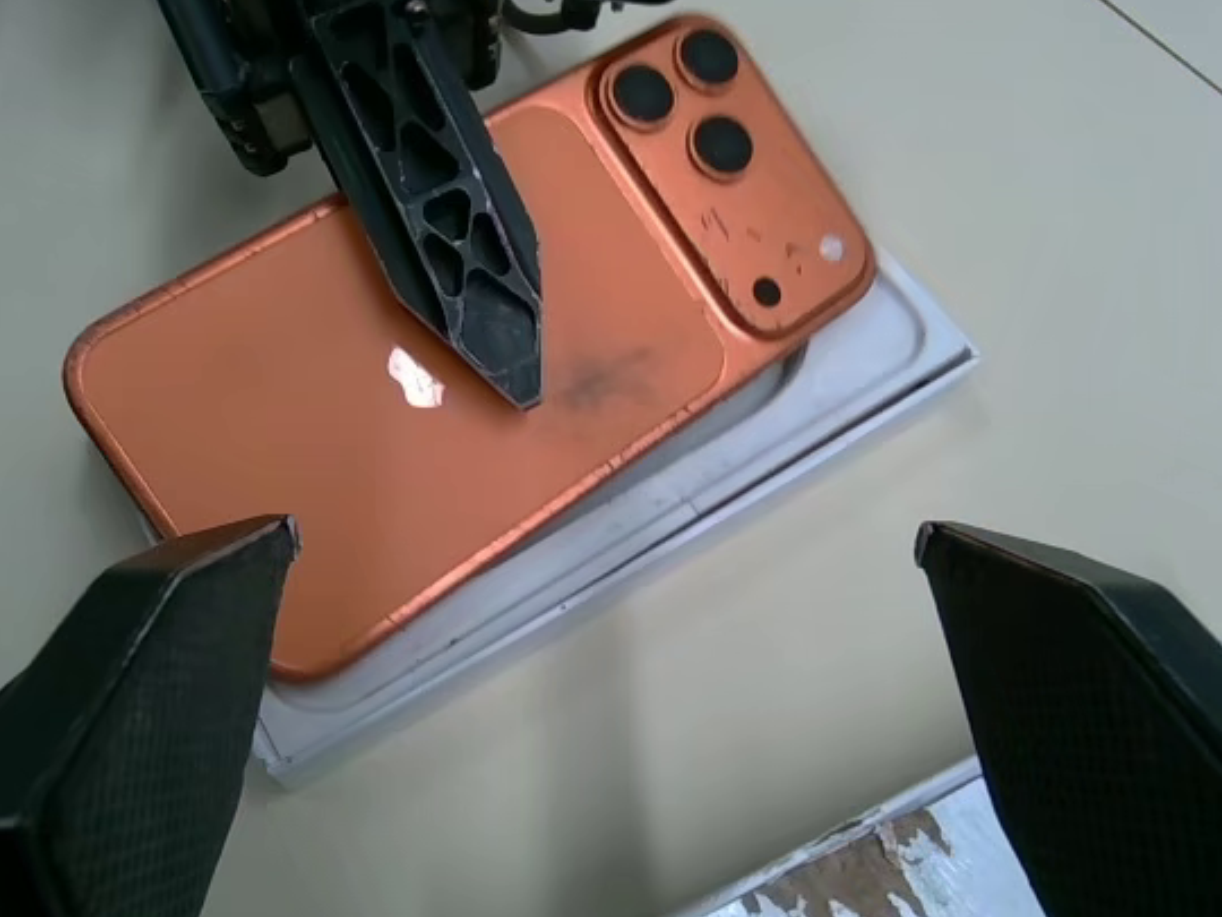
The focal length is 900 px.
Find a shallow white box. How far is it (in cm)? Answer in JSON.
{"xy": [897, 352], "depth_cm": 21.1}
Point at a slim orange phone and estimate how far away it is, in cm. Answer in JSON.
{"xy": [770, 250], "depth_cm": 19.4}
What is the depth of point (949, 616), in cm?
9.6
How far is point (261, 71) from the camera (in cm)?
16.6
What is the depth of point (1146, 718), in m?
0.064
